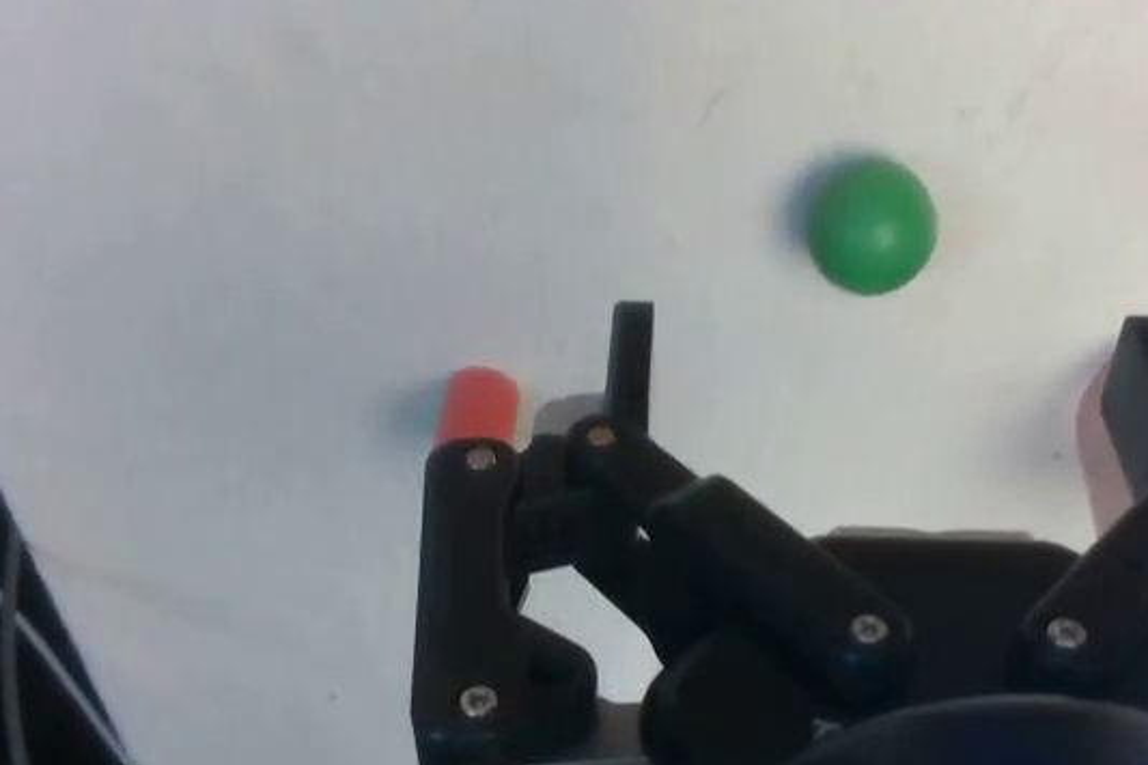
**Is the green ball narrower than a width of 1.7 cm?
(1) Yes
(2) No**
2

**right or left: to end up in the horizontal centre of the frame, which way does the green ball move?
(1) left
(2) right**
1

